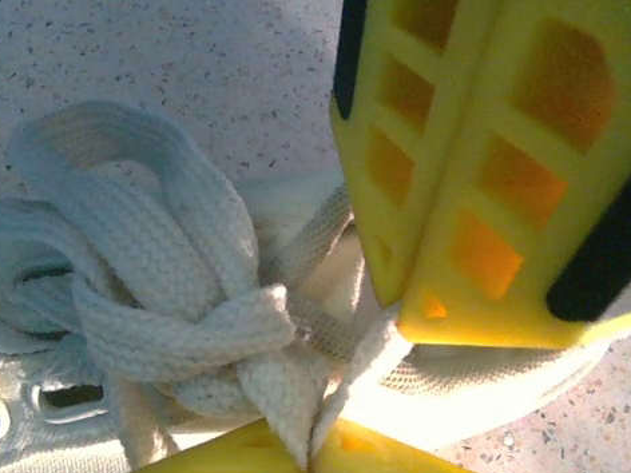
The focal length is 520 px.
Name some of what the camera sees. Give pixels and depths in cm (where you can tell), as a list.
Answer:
- flat white laces [174,237]
- knot [215,336]: 7.0 cm

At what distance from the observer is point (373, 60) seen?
0.072 metres

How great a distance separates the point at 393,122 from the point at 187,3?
0.177 metres

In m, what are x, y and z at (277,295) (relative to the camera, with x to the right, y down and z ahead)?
(-0.006, 0.009, 0.075)

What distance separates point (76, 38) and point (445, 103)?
7.49 inches

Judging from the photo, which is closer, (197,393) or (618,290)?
(618,290)

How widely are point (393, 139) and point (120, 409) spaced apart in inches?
2.32

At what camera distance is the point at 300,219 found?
0.101 meters

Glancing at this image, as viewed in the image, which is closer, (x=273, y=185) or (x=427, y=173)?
(x=427, y=173)

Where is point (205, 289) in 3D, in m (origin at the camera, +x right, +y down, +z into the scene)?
(-0.016, 0.008, 0.076)

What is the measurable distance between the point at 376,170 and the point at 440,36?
21 millimetres

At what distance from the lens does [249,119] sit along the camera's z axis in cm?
20.3

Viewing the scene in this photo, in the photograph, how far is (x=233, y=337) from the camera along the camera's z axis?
0.070 m

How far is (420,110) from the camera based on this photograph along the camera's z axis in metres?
0.074

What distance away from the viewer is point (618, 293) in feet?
0.167

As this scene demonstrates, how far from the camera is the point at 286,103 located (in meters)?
0.208

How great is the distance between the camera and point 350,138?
8.2 cm

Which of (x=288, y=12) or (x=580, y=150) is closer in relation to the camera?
(x=580, y=150)
